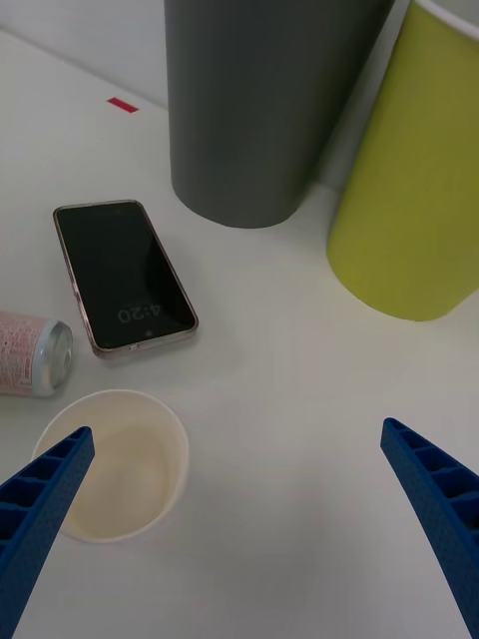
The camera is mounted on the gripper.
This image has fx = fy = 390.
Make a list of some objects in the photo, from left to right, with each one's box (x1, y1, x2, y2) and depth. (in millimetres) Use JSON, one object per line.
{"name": "pink aluminum can", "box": [0, 312, 73, 396], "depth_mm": 243}
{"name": "white paper cup", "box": [32, 390, 189, 543], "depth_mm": 258}
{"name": "black smartphone", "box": [54, 201, 199, 357], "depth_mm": 301}
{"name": "dark gray cup", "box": [165, 0, 393, 228], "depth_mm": 304}
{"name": "yellow-green cup", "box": [327, 0, 479, 320], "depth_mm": 323}

